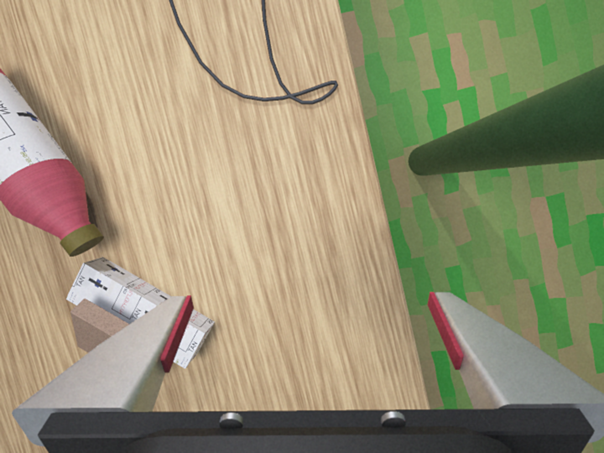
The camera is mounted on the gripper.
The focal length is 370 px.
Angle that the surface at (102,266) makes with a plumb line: 0 degrees
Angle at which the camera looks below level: 82 degrees
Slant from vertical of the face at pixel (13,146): 53 degrees
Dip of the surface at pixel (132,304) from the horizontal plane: 0 degrees
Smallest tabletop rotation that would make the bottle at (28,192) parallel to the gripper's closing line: 55 degrees
